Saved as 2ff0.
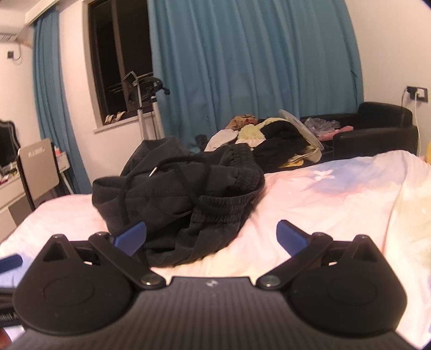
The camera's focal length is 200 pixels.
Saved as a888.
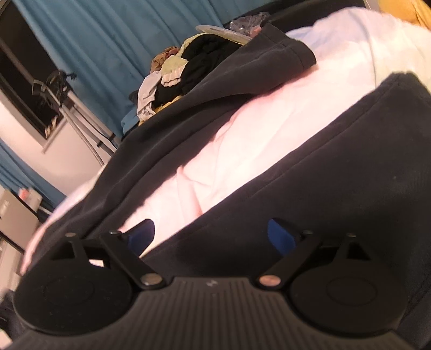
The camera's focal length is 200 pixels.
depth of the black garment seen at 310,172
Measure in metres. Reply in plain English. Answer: 0.15 m.
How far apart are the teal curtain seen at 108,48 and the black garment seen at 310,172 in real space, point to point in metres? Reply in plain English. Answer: That's roughly 1.44 m.
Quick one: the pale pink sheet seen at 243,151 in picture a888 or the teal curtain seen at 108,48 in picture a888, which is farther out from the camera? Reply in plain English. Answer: Farther: the teal curtain
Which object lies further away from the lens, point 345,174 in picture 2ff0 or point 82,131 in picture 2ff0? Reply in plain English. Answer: Point 82,131 in picture 2ff0 lies farther out.
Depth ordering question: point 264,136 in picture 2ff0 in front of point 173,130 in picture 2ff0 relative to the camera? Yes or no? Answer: Yes
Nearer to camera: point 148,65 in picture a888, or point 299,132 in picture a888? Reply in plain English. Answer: Point 299,132 in picture a888 is closer to the camera.
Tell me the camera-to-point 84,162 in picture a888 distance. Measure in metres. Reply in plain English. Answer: 1.49 m from the camera.
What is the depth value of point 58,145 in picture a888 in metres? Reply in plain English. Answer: 1.33 m or so.
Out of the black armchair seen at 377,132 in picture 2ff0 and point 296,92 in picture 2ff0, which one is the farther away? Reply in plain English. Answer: Looks like point 296,92 in picture 2ff0.
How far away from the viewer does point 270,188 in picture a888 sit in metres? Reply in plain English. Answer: About 0.16 m from the camera.
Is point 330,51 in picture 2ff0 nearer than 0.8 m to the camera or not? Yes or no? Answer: No
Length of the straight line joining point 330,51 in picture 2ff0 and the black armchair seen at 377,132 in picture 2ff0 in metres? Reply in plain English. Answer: The distance is about 0.95 m.
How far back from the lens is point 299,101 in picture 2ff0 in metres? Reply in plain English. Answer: 1.42 m or so.
